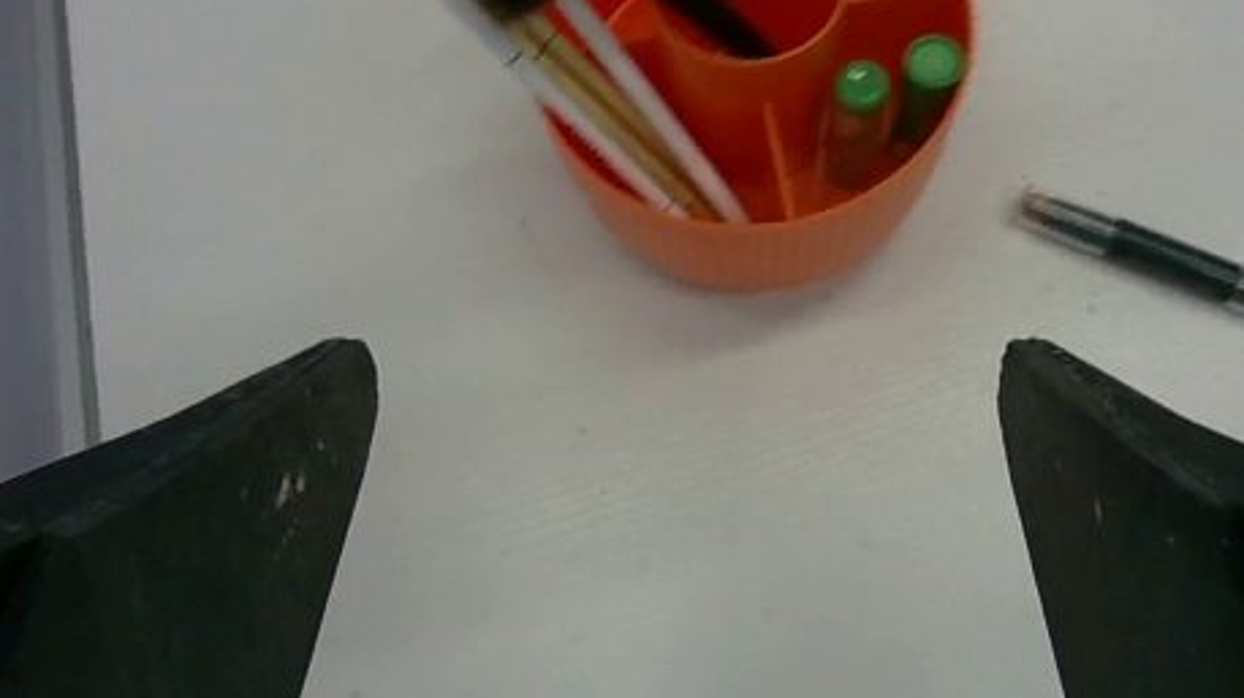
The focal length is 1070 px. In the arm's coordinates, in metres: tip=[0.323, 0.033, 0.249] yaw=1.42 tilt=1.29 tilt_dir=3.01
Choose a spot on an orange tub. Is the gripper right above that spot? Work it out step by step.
Orange tub: pixel (759, 229)
Going straight down, the gripper lands at: (745, 568)
Error right in the image ≈ 0.009 m
Error up in the image ≈ 0.089 m
Image right, in the arm's axes = (cos(yaw), sin(yaw)) = (cos(1.42), sin(1.42)) = (0.150, 0.989)
Image up, in the arm's axes = (-sin(yaw), cos(yaw)) = (-0.989, 0.150)
Move = error right × image right + error up × image up = 0.009 × (0.150, 0.989) + 0.089 × (-0.989, 0.150) = (-0.087, 0.022) m
New position = tip + move = (0.323, 0.033) + (-0.087, 0.022) = (0.236, 0.055) m
Length of the move = √((-0.087)² + 0.022²) = 0.090 m
Lined up (within 0.02 m)? 0.090 ≥ 0.02, so no
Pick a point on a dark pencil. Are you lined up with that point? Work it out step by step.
Dark pencil: pixel (1180, 262)
Going straight down, the gripper lands at: (745, 568)
Error right in the image ≈ 0.166 m
Error up in the image ≈ 0.108 m
Image right, in the arm's axes = (cos(yaw), sin(yaw)) = (cos(1.42), sin(1.42)) = (0.150, 0.989)
Image up, in the arm's axes = (-sin(yaw), cos(yaw)) = (-0.989, 0.150)
Move = error right × image right + error up × image up = 0.166 × (0.150, 0.989) + 0.108 × (-0.989, 0.150) = (-0.082, 0.180) m
New position = tip + move = (0.323, 0.033) + (-0.082, 0.180) = (0.241, 0.213) m
Length of the move = √((-0.082)² + 0.180²) = 0.198 m
Lined up (within 0.02 m)? 0.198 ≥ 0.02, so no
